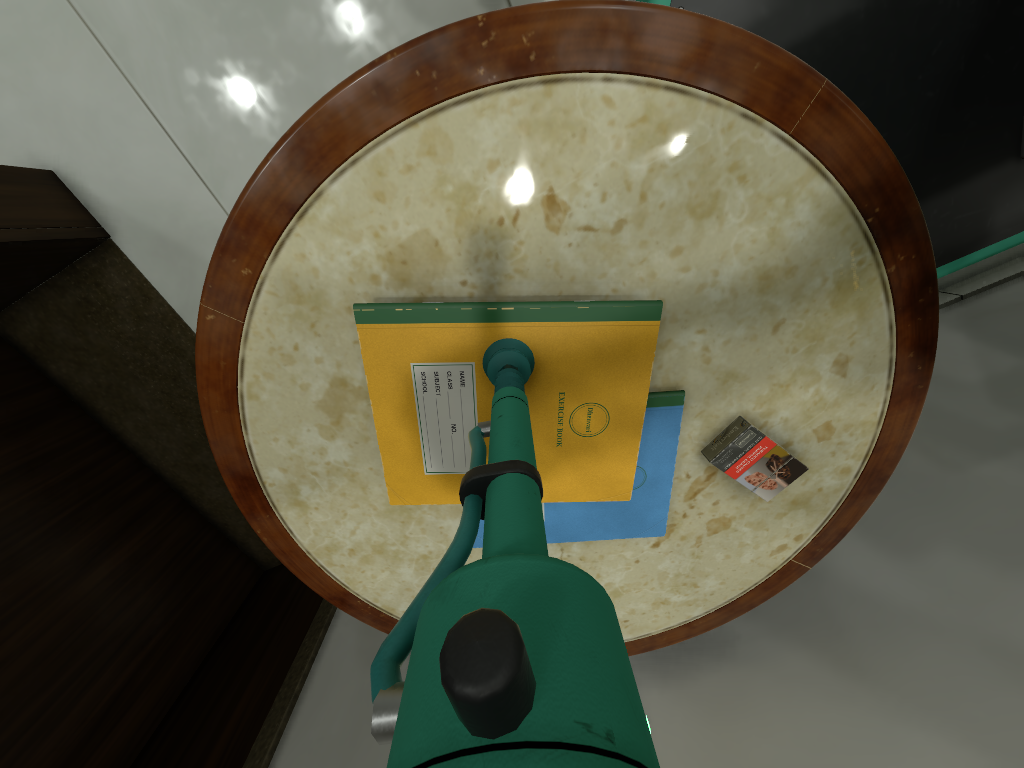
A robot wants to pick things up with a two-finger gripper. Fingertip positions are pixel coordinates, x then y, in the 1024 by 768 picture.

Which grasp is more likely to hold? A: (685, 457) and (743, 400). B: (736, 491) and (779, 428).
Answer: B

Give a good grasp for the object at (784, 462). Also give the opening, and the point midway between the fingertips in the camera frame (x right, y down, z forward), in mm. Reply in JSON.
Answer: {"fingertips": [[720, 481], [781, 429]], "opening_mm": 65, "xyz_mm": [203, 62, 312]}

